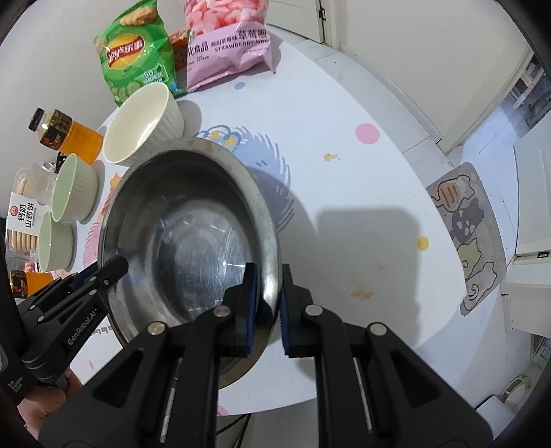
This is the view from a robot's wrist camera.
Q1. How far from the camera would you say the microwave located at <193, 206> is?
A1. I can't answer that: there isn't a microwave in the photo.

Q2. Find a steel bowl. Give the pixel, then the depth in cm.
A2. <193, 234>, 18.0 cm

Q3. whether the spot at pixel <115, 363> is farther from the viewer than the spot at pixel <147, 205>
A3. nope

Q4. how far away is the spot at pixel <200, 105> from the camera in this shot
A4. Roughly 24.2 cm from the viewpoint.

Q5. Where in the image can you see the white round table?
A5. <344, 179>

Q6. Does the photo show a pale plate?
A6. nope

